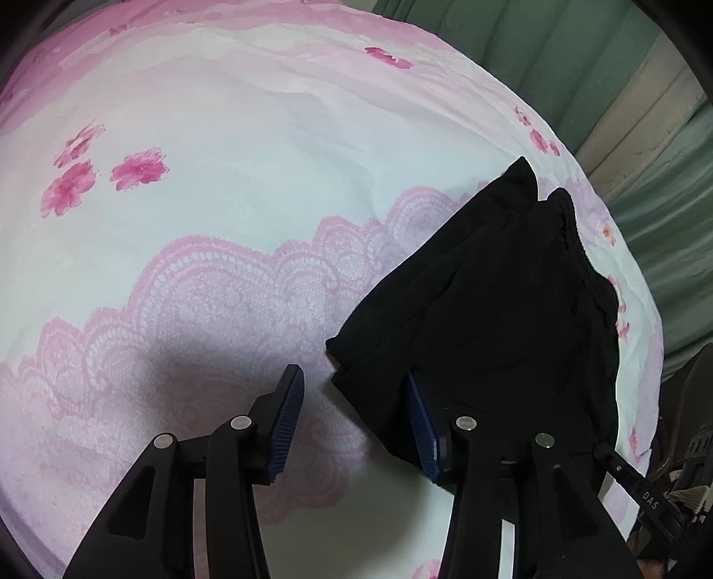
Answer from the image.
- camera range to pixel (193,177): 10.9 cm.
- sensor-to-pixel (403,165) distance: 17.2 cm.
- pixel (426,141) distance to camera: 18.9 cm.
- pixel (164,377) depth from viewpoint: 8.4 cm.
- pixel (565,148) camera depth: 36.4 cm.
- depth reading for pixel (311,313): 11.6 cm.
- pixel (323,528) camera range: 8.7 cm.
